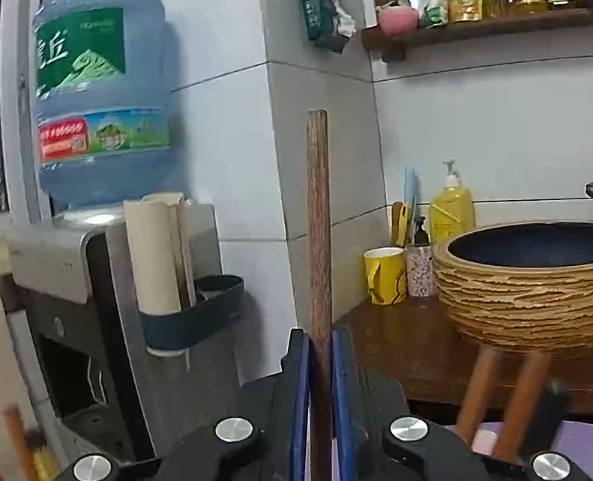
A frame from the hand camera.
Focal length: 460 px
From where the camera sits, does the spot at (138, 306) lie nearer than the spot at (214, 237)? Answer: yes
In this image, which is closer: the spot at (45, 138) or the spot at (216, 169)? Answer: the spot at (45, 138)
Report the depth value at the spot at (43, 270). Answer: 70.0 cm
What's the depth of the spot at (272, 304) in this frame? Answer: 81.4 cm
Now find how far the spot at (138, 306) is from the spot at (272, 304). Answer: 24.2 cm
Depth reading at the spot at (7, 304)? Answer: 80.2 cm
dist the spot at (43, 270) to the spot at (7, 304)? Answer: 20.7 cm
